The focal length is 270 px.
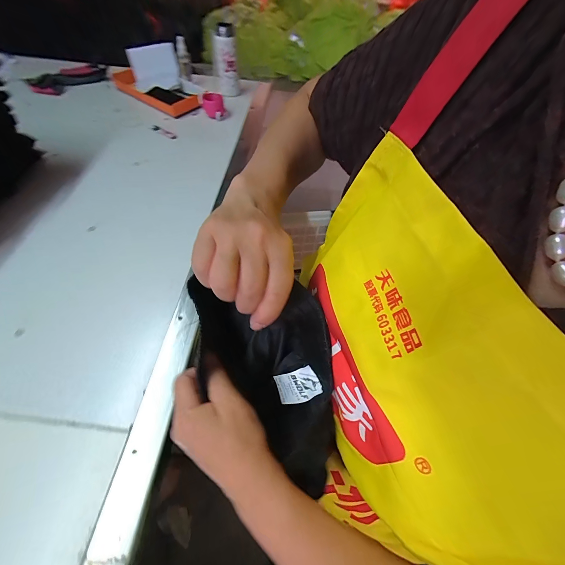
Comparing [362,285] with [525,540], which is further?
[362,285]

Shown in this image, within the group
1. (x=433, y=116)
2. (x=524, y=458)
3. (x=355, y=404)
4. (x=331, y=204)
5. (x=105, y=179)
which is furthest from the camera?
(x=331, y=204)

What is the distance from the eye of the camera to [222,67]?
89.5cm

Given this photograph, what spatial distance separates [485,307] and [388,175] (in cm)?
12.1

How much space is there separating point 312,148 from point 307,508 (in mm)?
355

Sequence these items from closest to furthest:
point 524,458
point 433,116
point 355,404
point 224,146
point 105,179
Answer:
point 524,458 → point 433,116 → point 355,404 → point 105,179 → point 224,146

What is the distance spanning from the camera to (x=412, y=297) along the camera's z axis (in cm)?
17.3

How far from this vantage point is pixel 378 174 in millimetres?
213

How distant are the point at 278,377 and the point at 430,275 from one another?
7.30 inches

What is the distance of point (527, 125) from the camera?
0.135 meters

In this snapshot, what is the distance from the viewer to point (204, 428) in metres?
0.215

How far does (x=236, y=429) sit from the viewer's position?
21.7 centimetres

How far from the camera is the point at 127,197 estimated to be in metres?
0.696

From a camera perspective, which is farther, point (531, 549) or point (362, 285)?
point (362, 285)

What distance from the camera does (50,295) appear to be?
0.503 meters

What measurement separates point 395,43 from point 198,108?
0.822 meters

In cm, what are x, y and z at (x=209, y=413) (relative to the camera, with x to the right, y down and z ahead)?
(-6.0, 10.7, 22.0)

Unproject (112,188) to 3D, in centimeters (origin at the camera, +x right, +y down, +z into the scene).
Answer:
(-42.5, -23.5, 67.4)

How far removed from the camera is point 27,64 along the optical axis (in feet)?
3.365

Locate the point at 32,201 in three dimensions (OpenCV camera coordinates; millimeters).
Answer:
(-558, -182, 603)

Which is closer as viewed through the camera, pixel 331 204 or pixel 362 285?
pixel 362 285

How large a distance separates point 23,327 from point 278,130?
52.9cm

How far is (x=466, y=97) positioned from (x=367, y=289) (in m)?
0.133
